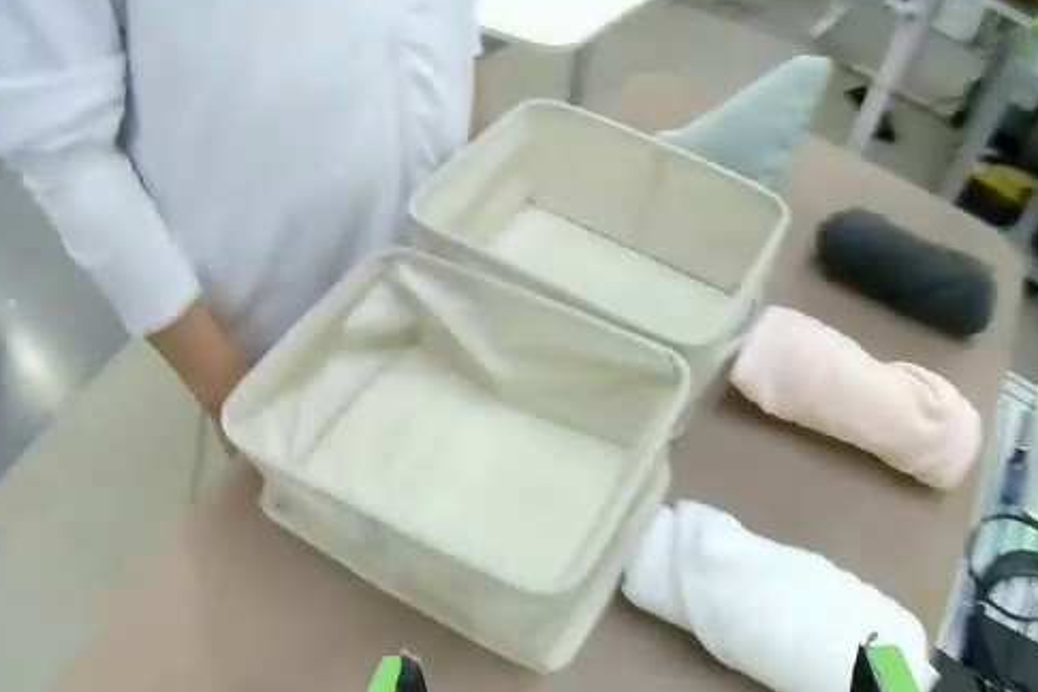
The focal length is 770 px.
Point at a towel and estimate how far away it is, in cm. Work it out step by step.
Position in the image: (804, 372)
Endpoints: (841, 441), (878, 361)
Size in the image = √((878 − 841)² + (441 − 361)²) = 88 px
Physical size ≈ 7.8 cm
Depth = focal length × physical size / size in the image = 770 × 7.8 / 88 = 68.2 cm
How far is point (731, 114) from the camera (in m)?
0.759
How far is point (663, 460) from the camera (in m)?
0.626
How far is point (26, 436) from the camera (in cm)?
150.1
